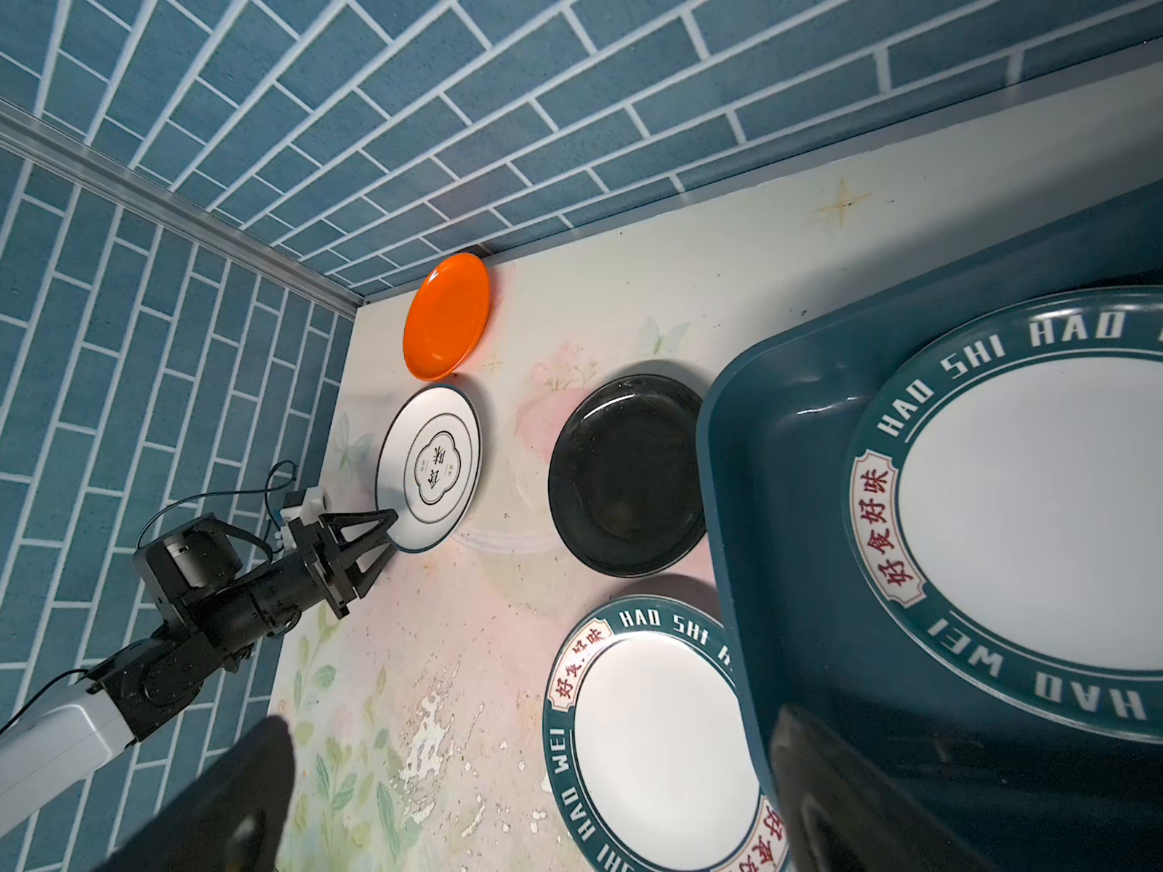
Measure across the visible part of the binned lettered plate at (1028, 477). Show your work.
Actual size ≈ 18.2 cm
Edges: (1027, 302), (1027, 709)
Apparent size = 709 - 302 = 407 px
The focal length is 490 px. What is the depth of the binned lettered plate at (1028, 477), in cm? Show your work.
Distance = focal length × actual size / apparent size = 490 × 18.2 / 407 = 21.9 cm
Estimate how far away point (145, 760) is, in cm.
63.4
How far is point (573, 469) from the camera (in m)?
0.423
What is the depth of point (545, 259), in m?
0.524
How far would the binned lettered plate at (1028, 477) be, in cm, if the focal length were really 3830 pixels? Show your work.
Distance = focal length × actual size / apparent size = 3830 × 18.2 / 407 = 171.3 cm
